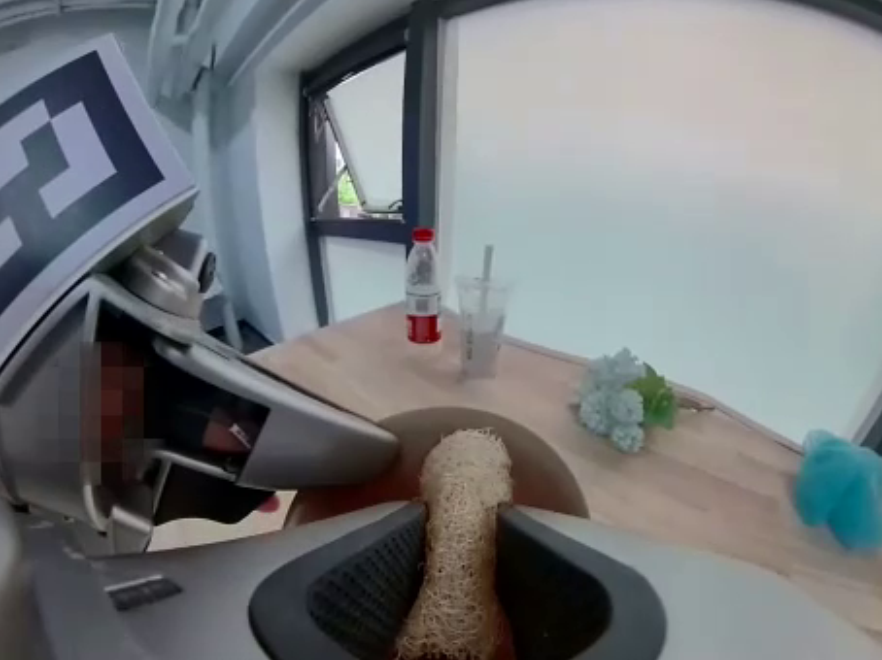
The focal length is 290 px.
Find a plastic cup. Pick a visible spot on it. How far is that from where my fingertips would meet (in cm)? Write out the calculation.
Where the fingertips would meet: pixel (448, 492), depth ≈ 10.7 cm
Plastic cup: pixel (480, 296), depth ≈ 40.5 cm
Forward = object depth − fingertip depth = 40.5 − 10.7 = 29.8 cm
Right of the fingertips ≈ 2.8 cm
Down from the fingertips ≈ -13.7 cm
Total distance = √(forward² + right² + down²) = √(29.8² + 2.8² + (-13.7)²) = 32.9 cm
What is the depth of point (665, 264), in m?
0.679
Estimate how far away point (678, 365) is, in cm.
74.8
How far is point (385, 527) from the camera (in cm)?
8.2
